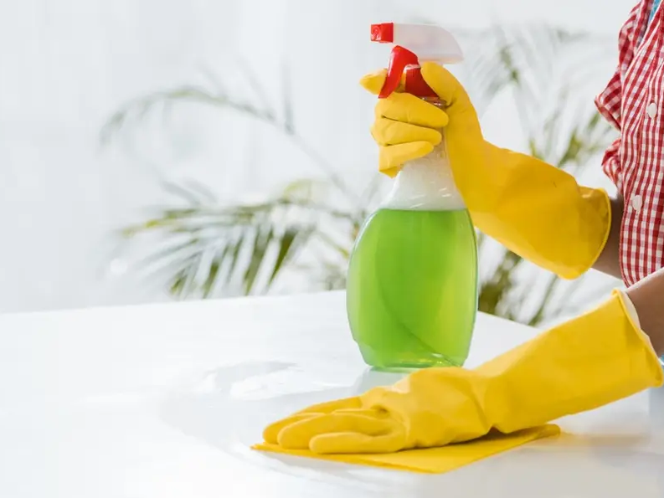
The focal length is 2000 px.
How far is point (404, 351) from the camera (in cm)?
155.0
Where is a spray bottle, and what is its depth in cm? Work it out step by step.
Location: (416, 238)
Edge pixels: (414, 367), (419, 26)
Apparent size = √((419 − 414)² + (367 − 26)²) = 341 px
True size ≈ 26.2 cm
Depth = focal length × true size ÷ apparent size = 2000 × 26.2 ÷ 341 = 153.7 cm
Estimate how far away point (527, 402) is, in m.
1.390
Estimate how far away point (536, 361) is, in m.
1.392
